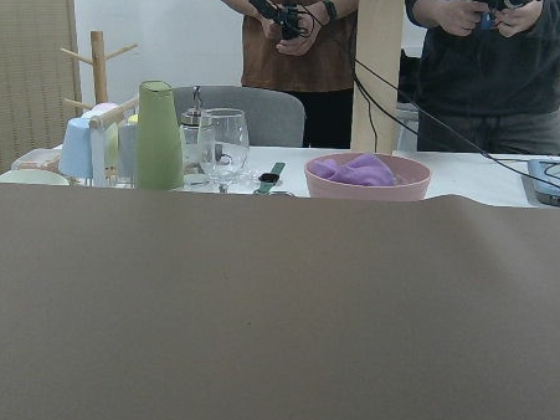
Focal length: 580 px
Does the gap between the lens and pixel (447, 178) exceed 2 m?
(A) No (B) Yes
(A) No

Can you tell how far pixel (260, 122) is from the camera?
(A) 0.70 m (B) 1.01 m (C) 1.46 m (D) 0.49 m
(C) 1.46 m

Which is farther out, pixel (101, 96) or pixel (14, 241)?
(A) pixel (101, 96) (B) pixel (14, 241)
(A) pixel (101, 96)

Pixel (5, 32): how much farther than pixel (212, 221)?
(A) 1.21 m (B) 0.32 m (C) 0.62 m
(A) 1.21 m

